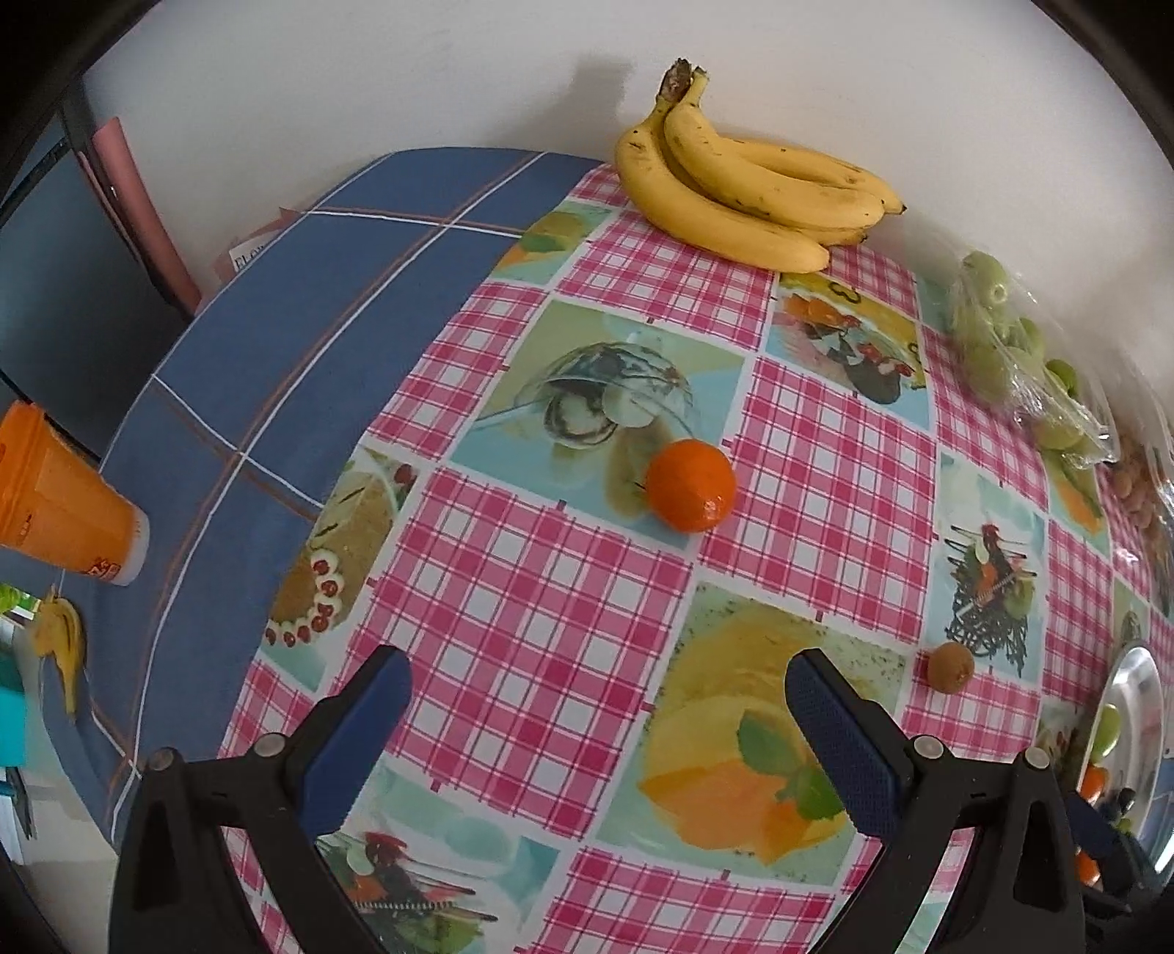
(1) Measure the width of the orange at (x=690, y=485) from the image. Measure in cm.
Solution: 4 centimeters
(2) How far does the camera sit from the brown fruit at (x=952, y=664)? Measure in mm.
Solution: 151 millimeters
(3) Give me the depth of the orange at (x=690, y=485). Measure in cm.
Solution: 17 centimeters
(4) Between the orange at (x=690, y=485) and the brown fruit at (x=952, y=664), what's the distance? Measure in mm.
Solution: 152 millimeters
